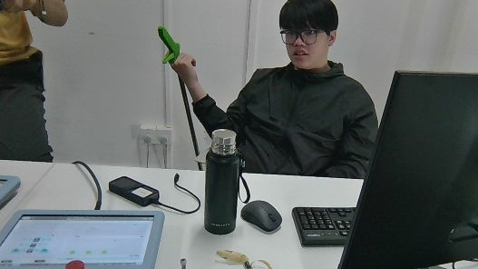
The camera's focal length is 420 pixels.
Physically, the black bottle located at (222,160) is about 22.9 centimetres in length.
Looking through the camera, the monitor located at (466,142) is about 56.0 centimetres away.
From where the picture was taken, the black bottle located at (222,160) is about 83.9 centimetres away.
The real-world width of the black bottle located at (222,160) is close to 6.9 centimetres.
